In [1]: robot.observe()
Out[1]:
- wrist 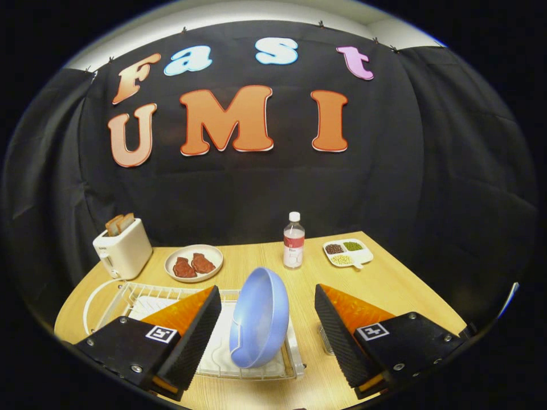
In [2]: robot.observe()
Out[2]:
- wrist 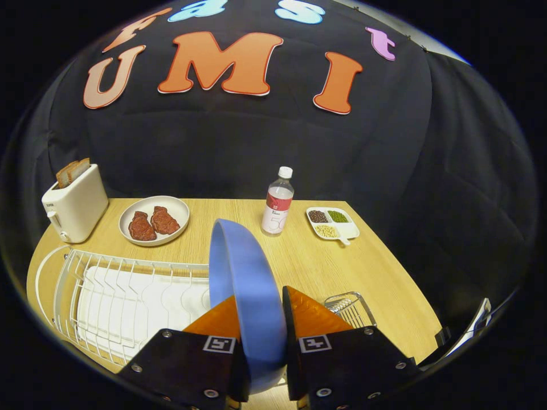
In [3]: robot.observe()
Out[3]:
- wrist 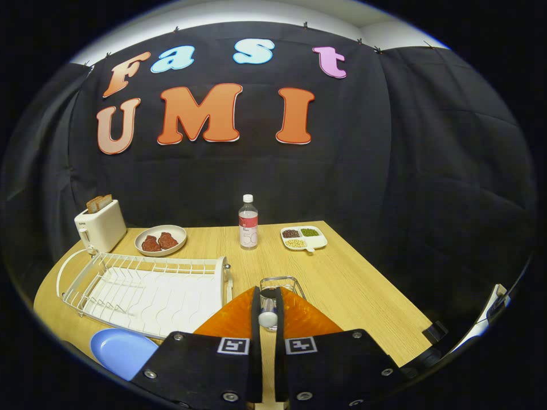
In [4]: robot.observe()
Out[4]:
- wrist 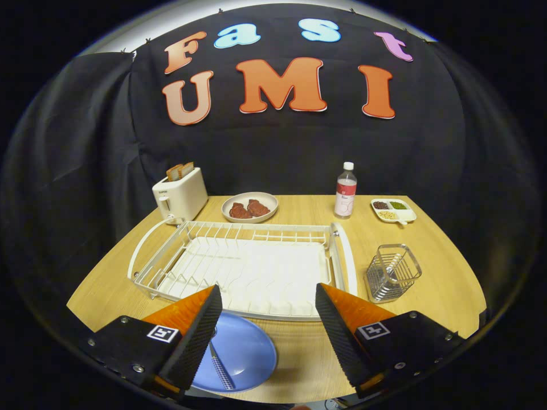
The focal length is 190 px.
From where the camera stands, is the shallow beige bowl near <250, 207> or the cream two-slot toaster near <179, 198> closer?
the cream two-slot toaster
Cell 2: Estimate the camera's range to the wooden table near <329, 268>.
38.6 centimeters
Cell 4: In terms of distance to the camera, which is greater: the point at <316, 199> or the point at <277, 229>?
the point at <316, 199>
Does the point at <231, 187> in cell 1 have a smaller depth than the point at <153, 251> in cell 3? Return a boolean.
false
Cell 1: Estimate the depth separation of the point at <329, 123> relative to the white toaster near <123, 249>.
24.7 centimeters
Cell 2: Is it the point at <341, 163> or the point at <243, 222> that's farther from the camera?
the point at <341, 163>
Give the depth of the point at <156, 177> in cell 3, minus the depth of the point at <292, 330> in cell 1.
38.5 centimeters
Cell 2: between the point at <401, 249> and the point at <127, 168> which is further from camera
the point at <401, 249>
